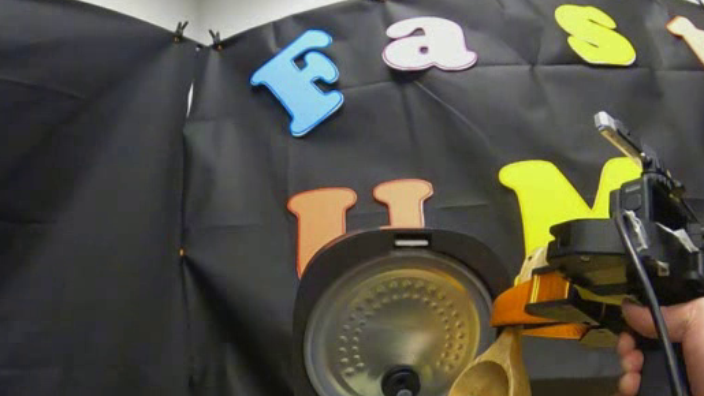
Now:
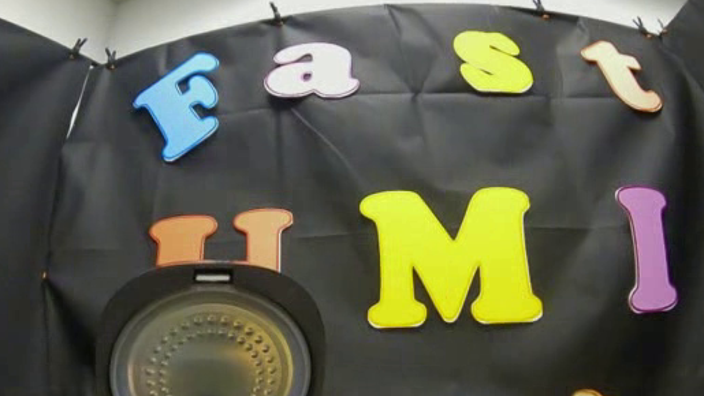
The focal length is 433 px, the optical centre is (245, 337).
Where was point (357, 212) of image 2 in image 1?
[496, 181]
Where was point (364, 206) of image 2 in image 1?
[502, 176]
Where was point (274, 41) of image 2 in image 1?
[381, 16]
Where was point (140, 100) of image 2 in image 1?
[256, 77]
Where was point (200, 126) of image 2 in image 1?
[324, 100]
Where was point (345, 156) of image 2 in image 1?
[476, 126]
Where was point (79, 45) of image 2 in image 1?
[182, 28]
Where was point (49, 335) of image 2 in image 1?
[190, 312]
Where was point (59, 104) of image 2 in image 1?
[174, 85]
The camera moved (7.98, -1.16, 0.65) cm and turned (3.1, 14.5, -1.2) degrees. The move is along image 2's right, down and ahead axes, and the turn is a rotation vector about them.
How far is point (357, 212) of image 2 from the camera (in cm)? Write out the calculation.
Same point in image 1: (496, 181)
Lens distortion: too large to triangulate
Estimated depth ≈ 77.3 cm
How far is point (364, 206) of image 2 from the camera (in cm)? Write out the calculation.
Same point in image 1: (502, 176)
Lens distortion: too large to triangulate
Estimated depth ≈ 76.4 cm
